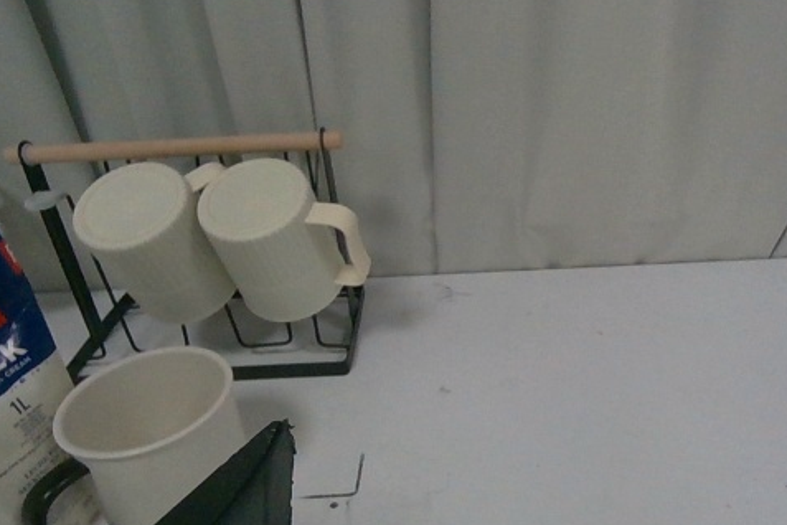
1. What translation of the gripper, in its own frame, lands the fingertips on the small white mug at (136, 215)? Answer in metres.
Left 0.236 metres / down 0.110 metres / forward 0.314 metres
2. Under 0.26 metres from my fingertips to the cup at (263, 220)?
No
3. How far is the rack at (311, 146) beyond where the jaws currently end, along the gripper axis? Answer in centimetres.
Roughly 40.1 centimetres
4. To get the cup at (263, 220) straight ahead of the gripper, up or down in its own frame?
Down
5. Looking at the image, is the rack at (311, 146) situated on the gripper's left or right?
Left
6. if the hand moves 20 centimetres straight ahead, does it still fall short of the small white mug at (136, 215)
Yes
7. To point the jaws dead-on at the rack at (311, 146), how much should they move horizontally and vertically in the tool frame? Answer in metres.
Left 0.139 metres / down 0.093 metres
